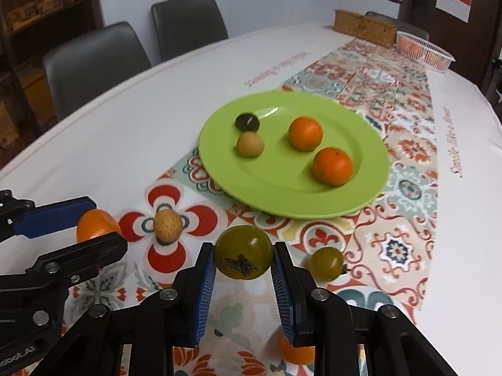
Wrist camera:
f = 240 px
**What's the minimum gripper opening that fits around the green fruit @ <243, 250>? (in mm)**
28 millimetres

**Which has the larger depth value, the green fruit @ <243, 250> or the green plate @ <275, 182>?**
the green plate

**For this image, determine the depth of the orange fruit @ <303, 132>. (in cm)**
24.9 centimetres

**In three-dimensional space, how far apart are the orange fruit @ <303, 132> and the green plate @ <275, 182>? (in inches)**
2.5 inches

